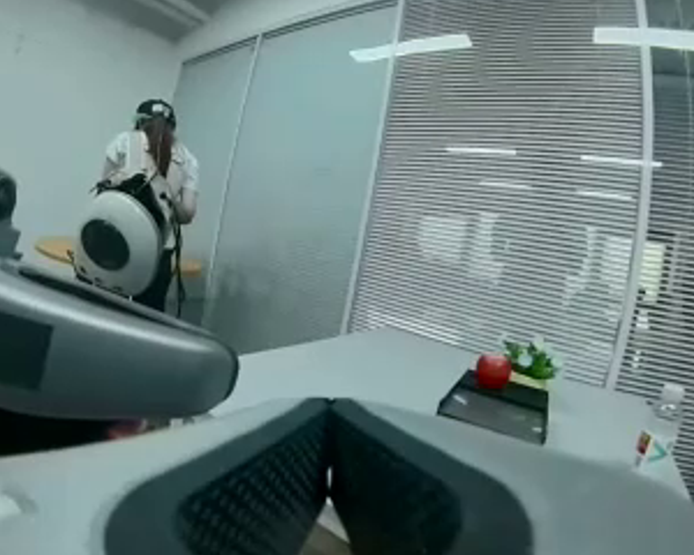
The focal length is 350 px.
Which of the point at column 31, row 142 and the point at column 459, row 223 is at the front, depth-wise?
The point at column 459, row 223.

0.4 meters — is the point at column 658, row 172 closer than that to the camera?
No.

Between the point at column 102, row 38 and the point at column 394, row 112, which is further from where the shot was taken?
The point at column 102, row 38.

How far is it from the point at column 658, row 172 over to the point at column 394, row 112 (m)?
Roughly 1.16 meters.

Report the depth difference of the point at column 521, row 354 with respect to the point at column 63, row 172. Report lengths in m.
Roughly -1.47 meters.

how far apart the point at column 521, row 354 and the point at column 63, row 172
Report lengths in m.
Roughly 3.37 meters.

